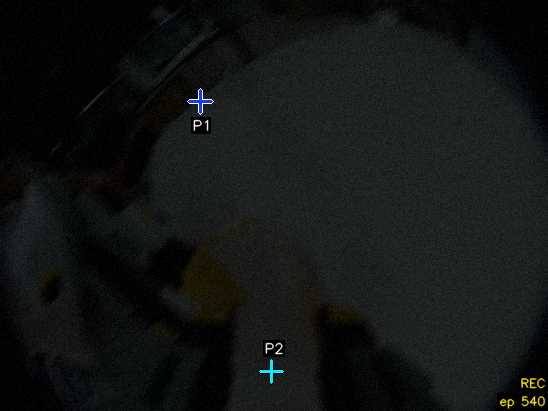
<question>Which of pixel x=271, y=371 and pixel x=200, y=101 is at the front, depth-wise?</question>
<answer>pixel x=271, y=371</answer>
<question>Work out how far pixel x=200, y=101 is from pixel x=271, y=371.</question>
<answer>roughly 622mm</answer>
